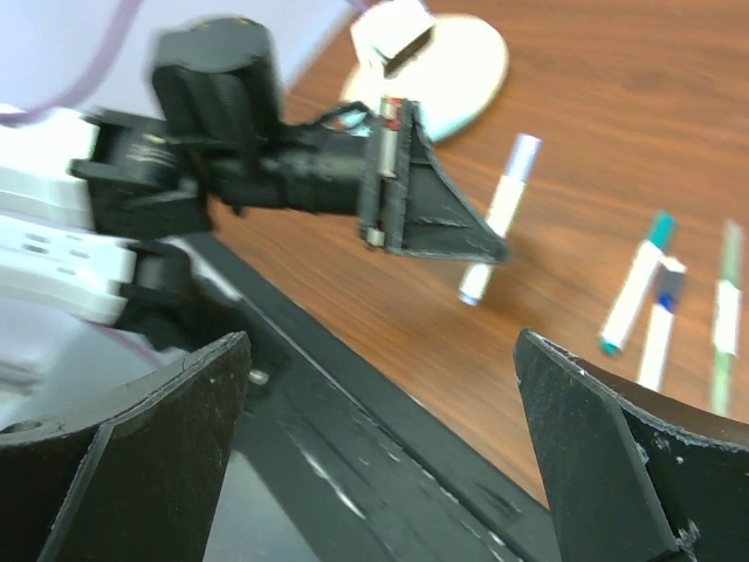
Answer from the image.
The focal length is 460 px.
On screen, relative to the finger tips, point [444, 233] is higher.
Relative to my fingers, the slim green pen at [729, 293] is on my right.
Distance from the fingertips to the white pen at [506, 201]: 20.3 centimeters.
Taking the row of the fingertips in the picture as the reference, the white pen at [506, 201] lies above it.
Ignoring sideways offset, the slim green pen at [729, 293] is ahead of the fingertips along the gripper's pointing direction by 12.1 centimeters.
